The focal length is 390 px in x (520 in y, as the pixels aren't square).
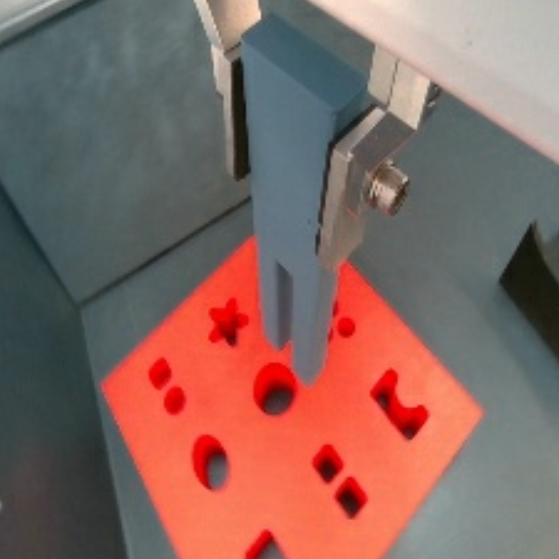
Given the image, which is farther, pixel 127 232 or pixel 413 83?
pixel 127 232

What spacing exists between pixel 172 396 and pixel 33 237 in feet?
0.720

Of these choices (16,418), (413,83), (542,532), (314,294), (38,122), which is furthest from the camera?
(38,122)

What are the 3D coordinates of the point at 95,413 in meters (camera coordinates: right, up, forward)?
(-0.185, -0.102, 0.384)

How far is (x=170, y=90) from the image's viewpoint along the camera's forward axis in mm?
427

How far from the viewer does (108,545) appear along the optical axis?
1.058ft

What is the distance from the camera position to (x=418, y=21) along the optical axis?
0.070 m

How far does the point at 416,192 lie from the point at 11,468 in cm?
43.9

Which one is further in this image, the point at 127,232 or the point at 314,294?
the point at 127,232

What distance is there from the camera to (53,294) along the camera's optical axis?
409 mm

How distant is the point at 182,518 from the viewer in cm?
29.7

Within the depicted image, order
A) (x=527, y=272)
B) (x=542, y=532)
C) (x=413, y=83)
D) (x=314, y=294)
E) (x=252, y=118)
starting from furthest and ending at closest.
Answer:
(x=527, y=272), (x=542, y=532), (x=314, y=294), (x=252, y=118), (x=413, y=83)

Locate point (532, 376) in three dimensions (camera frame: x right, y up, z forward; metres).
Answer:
(0.235, -0.068, 0.366)

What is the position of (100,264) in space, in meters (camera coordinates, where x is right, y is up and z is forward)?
(-0.205, 0.013, 0.438)

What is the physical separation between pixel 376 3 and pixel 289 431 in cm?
27.5

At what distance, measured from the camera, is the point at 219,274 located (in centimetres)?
38.1

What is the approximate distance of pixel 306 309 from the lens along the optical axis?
18.0cm

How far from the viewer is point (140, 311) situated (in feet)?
1.414

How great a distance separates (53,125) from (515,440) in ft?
1.655

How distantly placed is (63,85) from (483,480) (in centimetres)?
49.4

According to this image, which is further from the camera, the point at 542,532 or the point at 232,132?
the point at 542,532

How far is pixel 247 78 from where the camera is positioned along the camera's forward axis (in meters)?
0.127

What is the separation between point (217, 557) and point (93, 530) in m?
0.113
